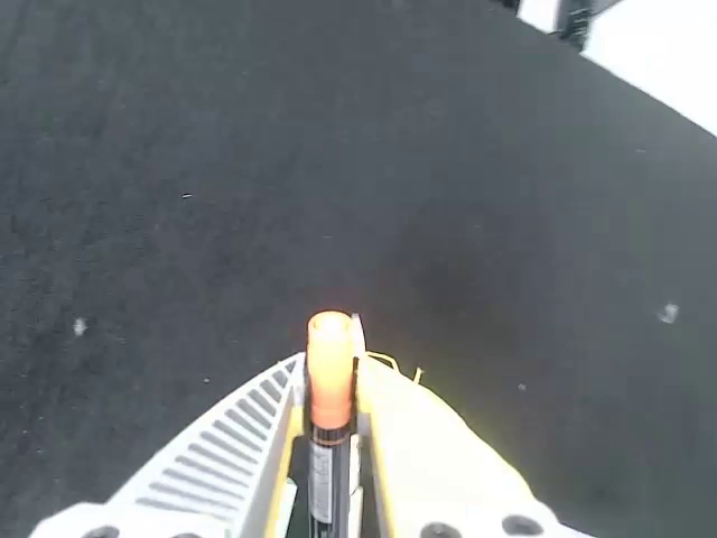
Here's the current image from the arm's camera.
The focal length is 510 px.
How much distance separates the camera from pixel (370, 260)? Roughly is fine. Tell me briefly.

14 inches, roughly.

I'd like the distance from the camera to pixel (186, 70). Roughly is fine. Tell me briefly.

12 inches, roughly.

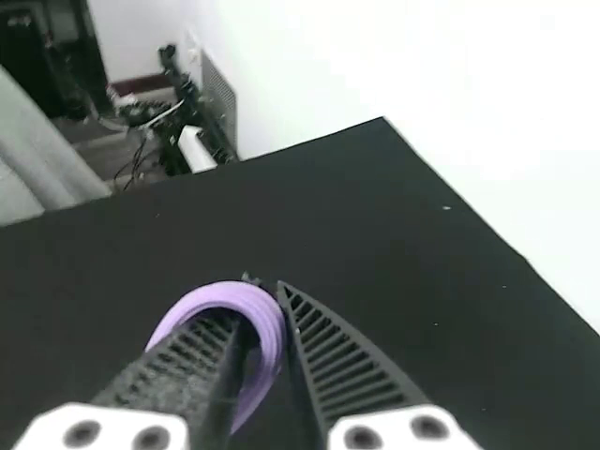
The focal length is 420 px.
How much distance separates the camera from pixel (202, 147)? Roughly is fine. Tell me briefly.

53 inches, roughly.

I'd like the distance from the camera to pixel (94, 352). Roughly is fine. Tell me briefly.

16 inches, roughly.

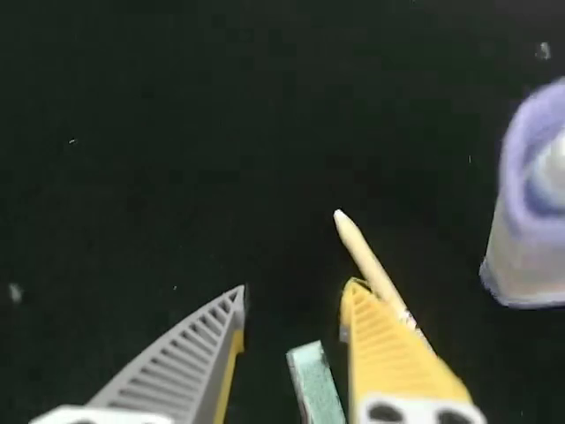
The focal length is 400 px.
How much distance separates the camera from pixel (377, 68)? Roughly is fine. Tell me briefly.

12 inches, roughly.

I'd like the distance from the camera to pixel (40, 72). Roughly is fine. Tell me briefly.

10 inches, roughly.

